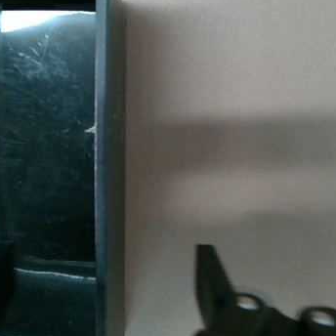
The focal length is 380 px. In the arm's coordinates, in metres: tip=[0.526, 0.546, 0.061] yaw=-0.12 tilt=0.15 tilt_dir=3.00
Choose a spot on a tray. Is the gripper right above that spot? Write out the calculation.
Tray: pixel (104, 81)
Going straight down, the gripper lands at: (112, 250)
Error right in the picture ≈ 0.009 m (measured parallel to the ground, though from here the point appears left of the landing spot)
Error up in the picture ≈ 0.077 m
Picture right, in the arm's axes = (cos(yaw), sin(yaw)) = (cos(-0.12), sin(-0.12)) = (0.993, -0.120)
Picture up, in the arm's axes = (-sin(yaw), cos(yaw)) = (0.120, 0.993)
Move = error right × picture right + error up × picture up = 0.009 × (0.993, -0.120) + 0.077 × (0.120, 0.993) = (0.018, 0.075) m
Target = tip + move = (0.526, 0.546) + (0.018, 0.075) = (0.544, 0.621) m
Distance to move = √(0.018² + 0.075²) = 0.077 m
Lined up (within 0.02 m)? 0.077 ≥ 0.02, so no
